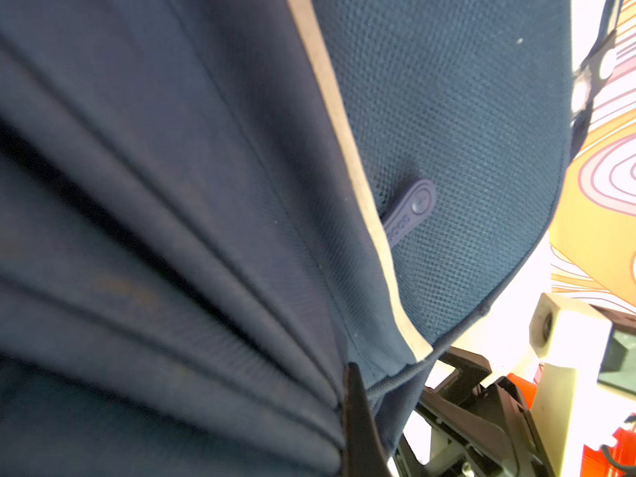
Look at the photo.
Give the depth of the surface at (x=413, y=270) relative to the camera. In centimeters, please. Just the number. 10
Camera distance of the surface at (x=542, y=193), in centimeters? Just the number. 12
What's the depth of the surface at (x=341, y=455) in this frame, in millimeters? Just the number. 61
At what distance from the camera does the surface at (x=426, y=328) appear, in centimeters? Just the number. 12
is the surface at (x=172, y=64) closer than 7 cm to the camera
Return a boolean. true
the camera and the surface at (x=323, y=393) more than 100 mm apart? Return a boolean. false
